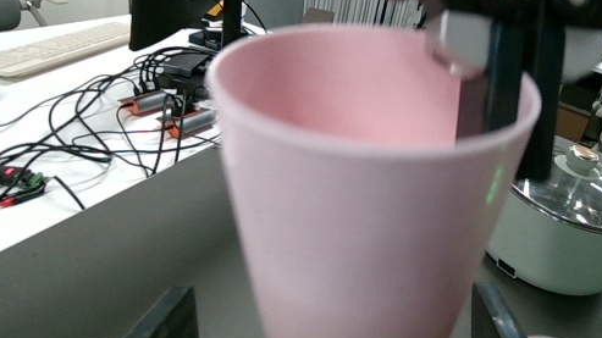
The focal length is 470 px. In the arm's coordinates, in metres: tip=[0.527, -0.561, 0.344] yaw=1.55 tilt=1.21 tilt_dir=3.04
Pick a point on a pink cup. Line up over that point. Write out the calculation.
Pink cup: at (365, 210)
Spot straight below the gripper: below the image
Offset right in the image: about -0.002 m
Offset up in the image: about -0.032 m (measured in the arm's xy plane; from this camera angle, the point appears above the landing spot)
Image right, in the arm's axes = (cos(yaw), sin(yaw)) = (cos(1.55), sin(1.55)) = (0.021, 1.000)
Image up, in the arm's axes = (-sin(yaw), cos(yaw)) = (-1.000, 0.021)
Move = offset right * image right + offset up * image up = -0.002 * (0.021, 1.000) + (-0.032) * (-1.000, 0.021) = (0.032, -0.003) m
Target = tip + move = (0.527, -0.561) + (0.032, -0.003) = (0.559, -0.564) m
Distance to move = sqrt(0.032^2 + (-0.003)^2) = 0.032 m
Lined up before the move (within 0.02 m)? 0.032 >= 0.02, so no
